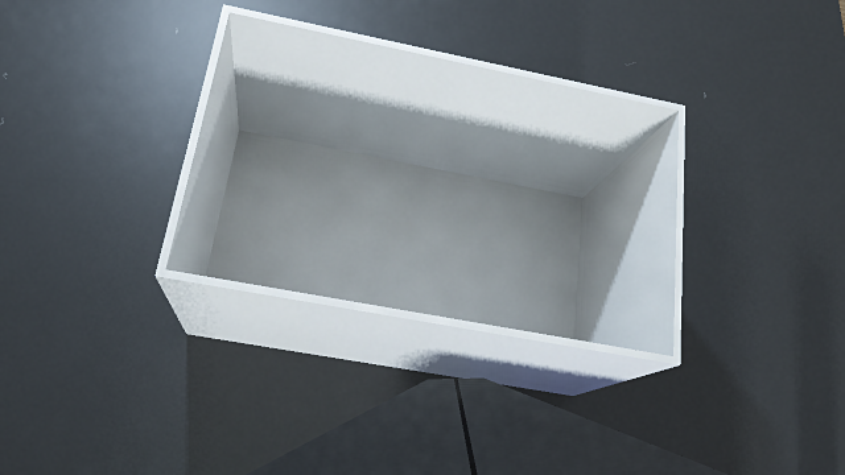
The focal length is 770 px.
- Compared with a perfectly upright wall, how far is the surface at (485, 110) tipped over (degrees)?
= 0
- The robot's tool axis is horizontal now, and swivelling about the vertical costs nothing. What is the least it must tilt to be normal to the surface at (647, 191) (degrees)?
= 0
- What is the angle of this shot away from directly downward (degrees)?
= 21
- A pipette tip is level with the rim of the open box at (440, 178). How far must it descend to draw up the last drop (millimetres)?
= 124
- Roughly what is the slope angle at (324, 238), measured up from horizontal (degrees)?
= 0
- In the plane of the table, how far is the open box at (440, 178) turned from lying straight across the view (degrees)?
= 7
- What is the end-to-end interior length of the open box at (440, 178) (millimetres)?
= 218
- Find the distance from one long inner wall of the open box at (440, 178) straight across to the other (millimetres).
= 122
